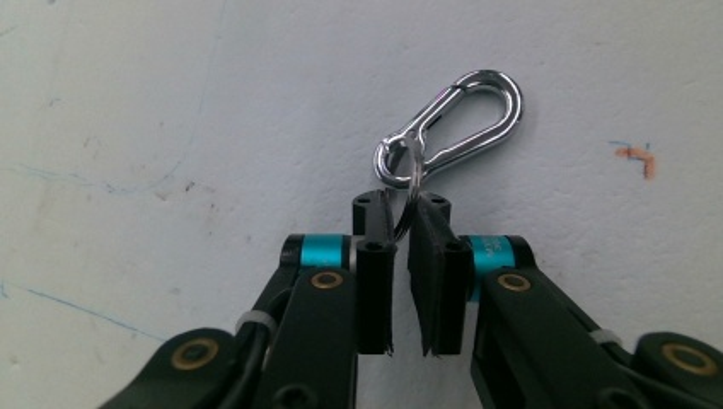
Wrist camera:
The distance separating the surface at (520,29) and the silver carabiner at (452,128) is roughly four centimetres.
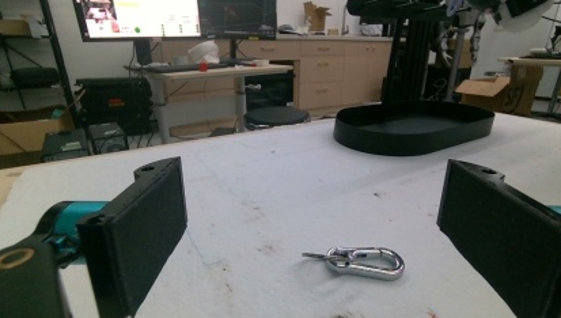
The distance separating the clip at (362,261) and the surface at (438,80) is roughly three hundred one centimetres.
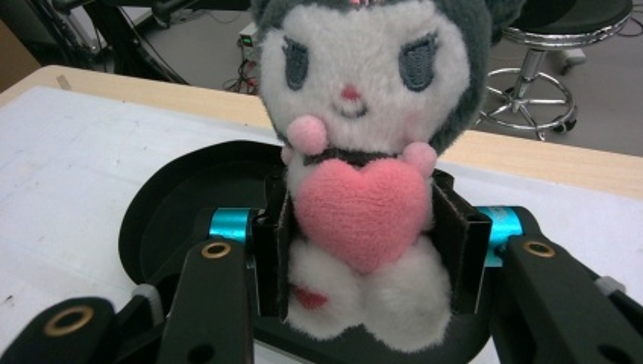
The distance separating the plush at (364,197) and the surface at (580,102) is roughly one hundred fifty-three centimetres.
